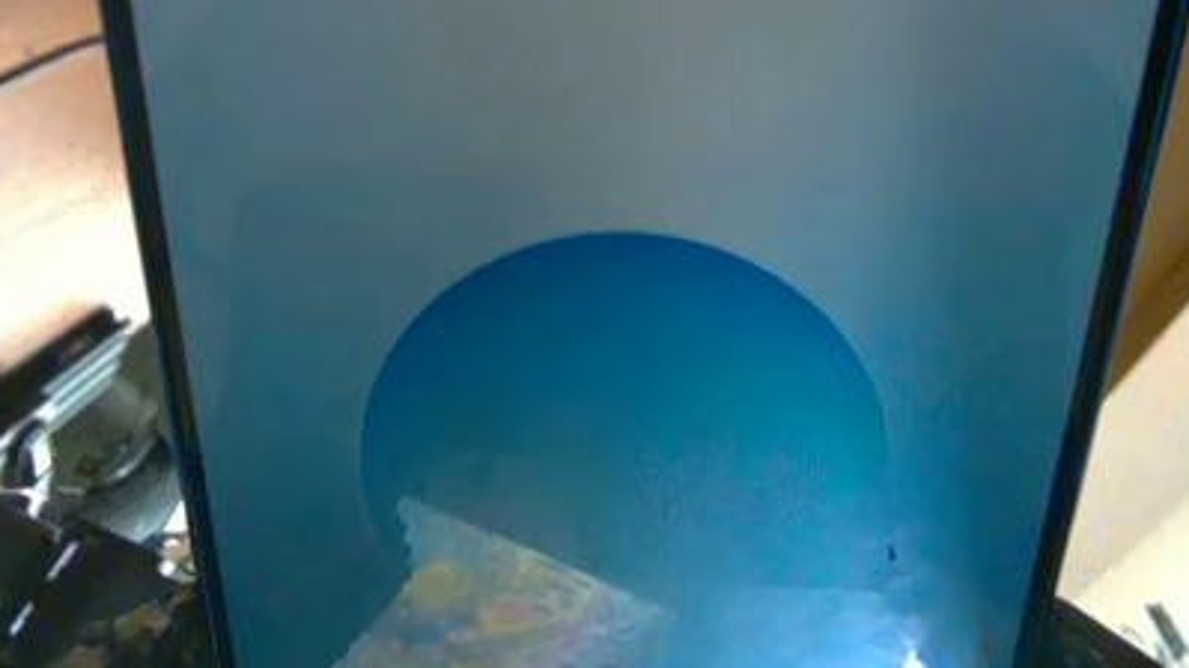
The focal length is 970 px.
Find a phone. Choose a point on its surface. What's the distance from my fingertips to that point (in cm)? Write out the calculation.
Where the fingertips would meet: at (625, 642), depth: about 9.5 cm
Phone: at (645, 120), depth: about 7.3 cm
Ahead = object depth - fingertip depth = 7.3 - 9.5 = -2.2 cm
Right of the fingertips: about 0.2 cm
Down from the fingertips: about -4.7 cm
Distance = sqrt(ahead^2 + right^2 + down^2) = sqrt((-2.2)^2 + 0.2^2 + (-4.7)^2) = 5.2 cm
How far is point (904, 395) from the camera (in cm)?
8.0
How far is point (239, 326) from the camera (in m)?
0.078
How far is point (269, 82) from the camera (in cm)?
7.1
